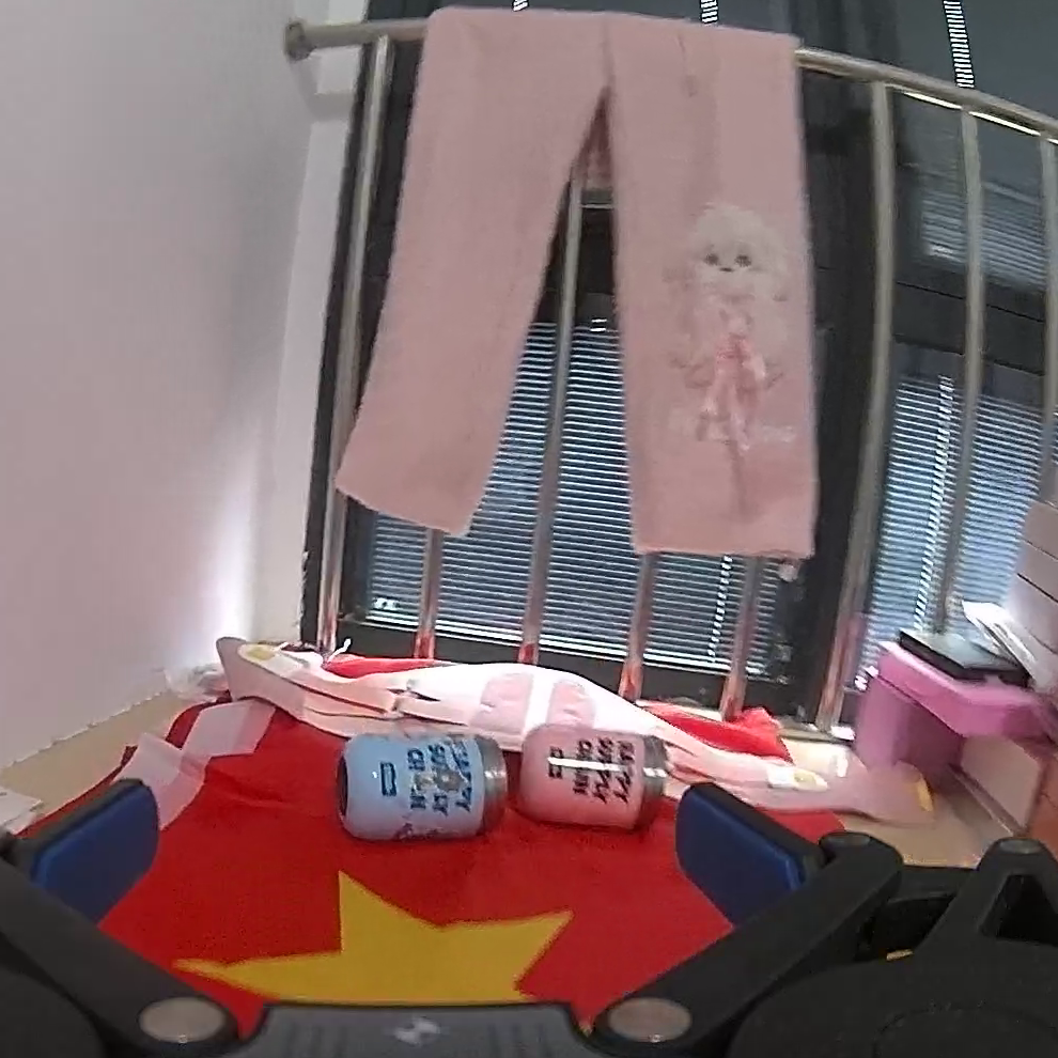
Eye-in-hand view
Scanning the image from right to left, is the pink printed cylindrical cup at <591, 777> passed before the blue printed cylindrical cup at <420, 788>? yes
From the viewpoint of someone standing in front of the camera but facing away from the lens, on which side, right or left, does the blue printed cylindrical cup at <420, 788> sit relative to the pink printed cylindrical cup at <591, 777>? left
